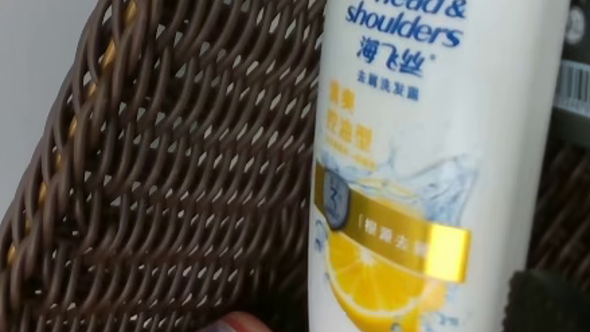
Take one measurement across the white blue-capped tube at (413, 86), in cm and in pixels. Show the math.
Physical size: about 5.5 cm
Endpoints: (321, 71), (550, 110)
Size in pixels = sqrt((550 - 321)^2 + (110 - 71)^2) = 232 px
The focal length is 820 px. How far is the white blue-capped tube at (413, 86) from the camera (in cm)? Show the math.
Distance = focal length * physical size / size in pixels = 820 * 5.5 / 232 = 19.4 cm
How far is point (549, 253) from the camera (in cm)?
22.4
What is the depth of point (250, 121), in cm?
22.7
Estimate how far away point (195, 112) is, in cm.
21.5
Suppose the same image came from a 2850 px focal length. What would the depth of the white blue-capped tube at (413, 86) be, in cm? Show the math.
Distance = focal length * physical size / size in pixels = 2850 * 5.5 / 232 = 67.6 cm
